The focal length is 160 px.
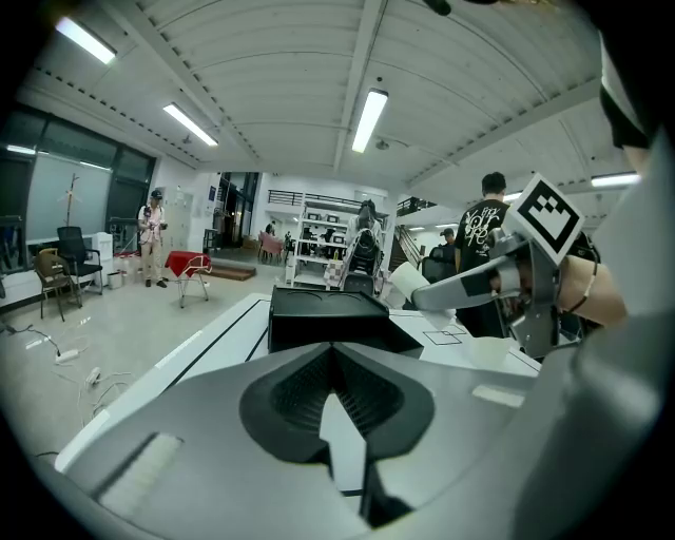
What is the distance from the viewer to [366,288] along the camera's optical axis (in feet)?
4.904

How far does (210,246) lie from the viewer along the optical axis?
4.172 meters

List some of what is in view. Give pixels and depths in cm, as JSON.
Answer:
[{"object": "box", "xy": [322, 316], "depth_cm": 28.7}]

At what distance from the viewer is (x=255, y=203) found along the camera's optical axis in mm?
4656

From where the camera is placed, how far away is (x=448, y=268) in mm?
1627

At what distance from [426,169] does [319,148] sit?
2292mm

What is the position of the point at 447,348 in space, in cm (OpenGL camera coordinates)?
(27.6, -19.7, -31.6)

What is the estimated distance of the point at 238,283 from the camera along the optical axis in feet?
9.534

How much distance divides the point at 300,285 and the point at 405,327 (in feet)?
10.755

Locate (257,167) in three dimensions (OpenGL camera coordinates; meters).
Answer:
(-1.903, 2.517, -3.352)

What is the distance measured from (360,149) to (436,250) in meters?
1.855

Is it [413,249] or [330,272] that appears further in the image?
[413,249]

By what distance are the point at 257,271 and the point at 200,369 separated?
13.934 feet

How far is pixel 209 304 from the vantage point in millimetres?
1843

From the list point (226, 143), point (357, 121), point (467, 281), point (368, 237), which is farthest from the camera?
point (226, 143)

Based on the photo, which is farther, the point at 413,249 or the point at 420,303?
the point at 413,249

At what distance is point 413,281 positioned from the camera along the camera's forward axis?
16.4 centimetres

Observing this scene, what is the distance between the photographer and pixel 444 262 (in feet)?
5.518
